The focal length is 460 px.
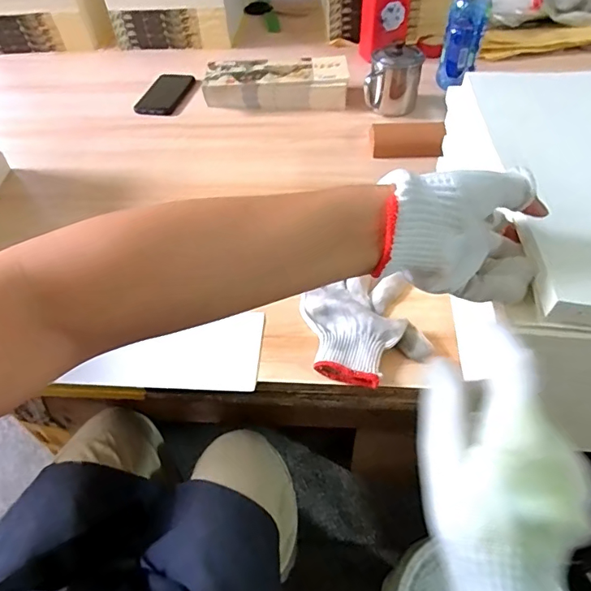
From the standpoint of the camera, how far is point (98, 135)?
80.6 centimetres

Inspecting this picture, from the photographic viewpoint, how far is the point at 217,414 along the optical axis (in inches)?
27.55

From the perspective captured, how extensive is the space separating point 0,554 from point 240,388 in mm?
324

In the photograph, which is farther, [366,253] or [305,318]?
[305,318]

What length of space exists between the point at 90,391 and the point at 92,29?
3.086ft

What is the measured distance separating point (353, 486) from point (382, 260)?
3.342 ft

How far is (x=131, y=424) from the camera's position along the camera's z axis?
0.650 metres

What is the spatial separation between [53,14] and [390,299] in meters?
0.976

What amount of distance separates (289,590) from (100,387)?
81.1cm

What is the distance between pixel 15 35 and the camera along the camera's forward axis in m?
1.017

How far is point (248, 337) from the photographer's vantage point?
0.519m

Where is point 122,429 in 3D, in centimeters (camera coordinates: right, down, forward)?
(-23.8, 18.5, 63.4)

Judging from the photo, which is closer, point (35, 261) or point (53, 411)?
point (35, 261)

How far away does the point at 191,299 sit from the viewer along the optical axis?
0.259 m

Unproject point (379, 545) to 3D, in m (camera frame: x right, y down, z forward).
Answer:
(0.201, 0.598, 1.099)

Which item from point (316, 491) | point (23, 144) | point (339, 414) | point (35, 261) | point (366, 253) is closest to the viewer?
point (35, 261)

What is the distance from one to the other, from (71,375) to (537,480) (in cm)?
43.5

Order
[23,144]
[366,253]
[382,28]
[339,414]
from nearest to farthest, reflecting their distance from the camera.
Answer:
[366,253], [339,414], [23,144], [382,28]

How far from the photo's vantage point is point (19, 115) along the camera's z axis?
0.865m

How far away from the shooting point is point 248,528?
519 mm

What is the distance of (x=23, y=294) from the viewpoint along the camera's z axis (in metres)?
0.225

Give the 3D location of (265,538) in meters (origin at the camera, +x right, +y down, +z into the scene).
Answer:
(-0.035, 0.276, 0.521)

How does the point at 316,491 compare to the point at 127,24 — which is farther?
the point at 316,491
